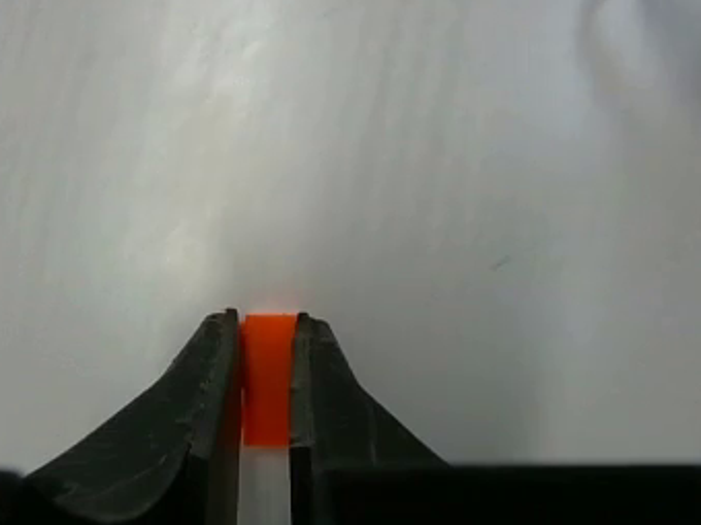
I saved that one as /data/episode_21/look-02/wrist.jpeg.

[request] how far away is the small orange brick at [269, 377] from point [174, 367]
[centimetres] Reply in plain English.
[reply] The straight-line distance between point [174, 367] and the small orange brick at [269, 377] is 3.1cm.
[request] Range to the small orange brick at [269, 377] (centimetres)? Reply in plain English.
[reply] The distance between the lens and the small orange brick at [269, 377] is 14.5cm.
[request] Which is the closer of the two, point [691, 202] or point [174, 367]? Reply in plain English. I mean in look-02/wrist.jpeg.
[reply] Looking at point [691, 202] and point [174, 367], what sits nearer the lens is point [174, 367].
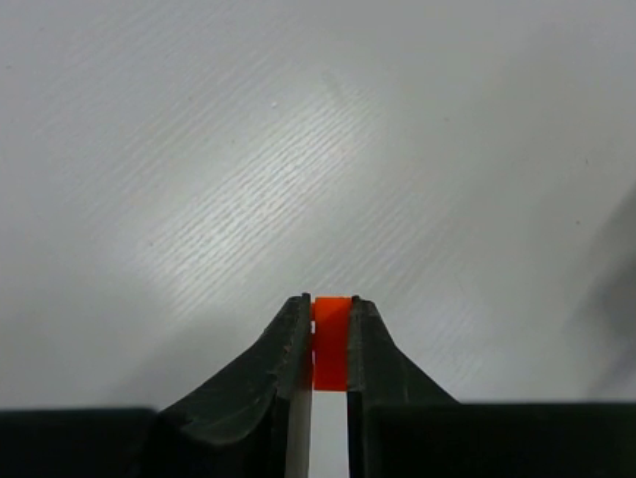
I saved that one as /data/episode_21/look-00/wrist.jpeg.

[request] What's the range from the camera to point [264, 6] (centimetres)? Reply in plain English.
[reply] The z-distance from the camera to point [264, 6] is 30.6cm.
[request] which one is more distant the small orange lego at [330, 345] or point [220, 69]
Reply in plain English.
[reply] Of the small orange lego at [330, 345] and point [220, 69], the one sitting further away is point [220, 69].
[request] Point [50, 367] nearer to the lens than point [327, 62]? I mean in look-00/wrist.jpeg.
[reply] yes
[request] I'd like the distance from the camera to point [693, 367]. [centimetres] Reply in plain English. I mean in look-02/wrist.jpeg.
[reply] Point [693, 367] sits 15.8cm from the camera.
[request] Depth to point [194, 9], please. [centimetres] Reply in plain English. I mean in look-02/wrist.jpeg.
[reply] Along the camera's viewing axis, point [194, 9] is 15.2cm out.
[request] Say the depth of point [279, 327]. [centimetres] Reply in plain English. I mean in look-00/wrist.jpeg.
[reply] Point [279, 327] has a depth from the camera of 12.1cm.
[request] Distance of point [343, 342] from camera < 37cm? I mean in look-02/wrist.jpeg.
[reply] yes
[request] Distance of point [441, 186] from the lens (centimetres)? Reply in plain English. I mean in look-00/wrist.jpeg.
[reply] The distance between the lens and point [441, 186] is 32.5cm.
